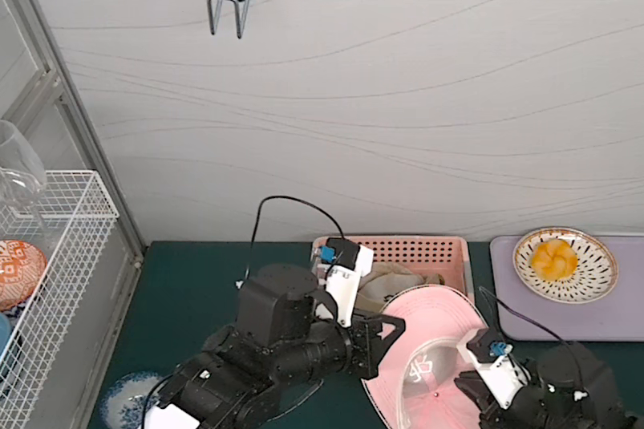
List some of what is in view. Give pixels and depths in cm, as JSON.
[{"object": "clear drinking glass", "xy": [22, 179], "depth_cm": 69.8}, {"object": "orange patterned bowl", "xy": [14, 269], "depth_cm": 73.2}, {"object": "white speckled plate", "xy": [594, 278], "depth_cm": 116.4}, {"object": "yellow bread roll", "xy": [554, 259], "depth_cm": 116.6}]
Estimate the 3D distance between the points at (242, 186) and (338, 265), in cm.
61.1
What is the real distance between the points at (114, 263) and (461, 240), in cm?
72.1
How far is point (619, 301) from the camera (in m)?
1.123
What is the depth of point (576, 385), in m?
0.567
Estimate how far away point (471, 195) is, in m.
1.187
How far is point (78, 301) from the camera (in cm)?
72.0
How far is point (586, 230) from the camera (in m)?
1.220
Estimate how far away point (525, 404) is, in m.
0.662
